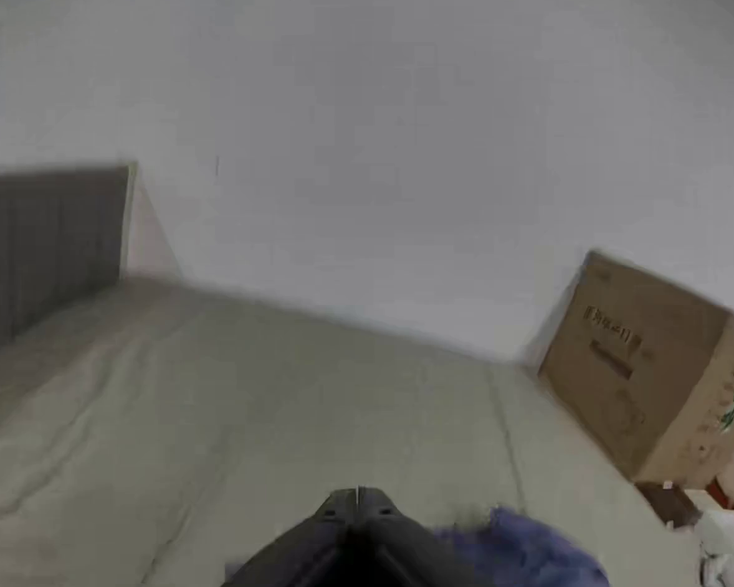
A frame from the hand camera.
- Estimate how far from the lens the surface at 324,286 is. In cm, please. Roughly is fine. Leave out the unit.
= 109
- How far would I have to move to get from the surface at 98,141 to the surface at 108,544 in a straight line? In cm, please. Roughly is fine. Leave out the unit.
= 120
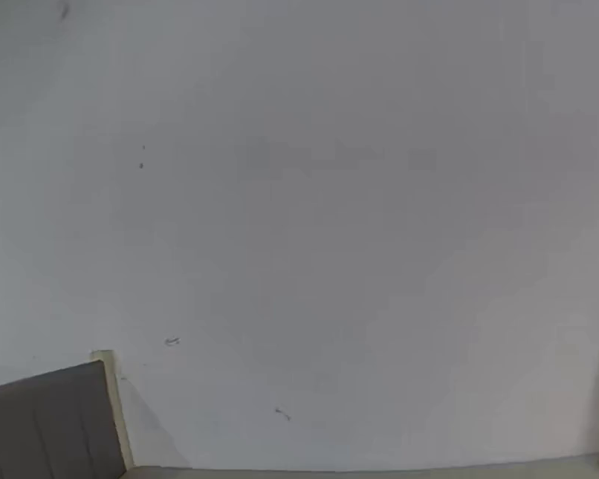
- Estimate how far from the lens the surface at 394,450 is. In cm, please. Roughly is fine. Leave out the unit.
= 99
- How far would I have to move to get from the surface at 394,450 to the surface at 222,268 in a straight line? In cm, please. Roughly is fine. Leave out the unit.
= 68
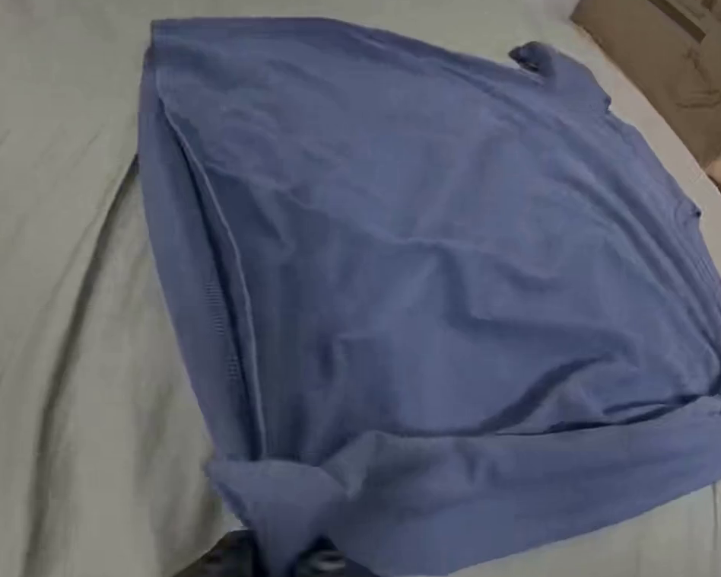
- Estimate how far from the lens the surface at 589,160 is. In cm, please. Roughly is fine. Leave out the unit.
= 41
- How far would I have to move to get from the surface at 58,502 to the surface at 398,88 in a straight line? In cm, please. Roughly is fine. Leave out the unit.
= 39
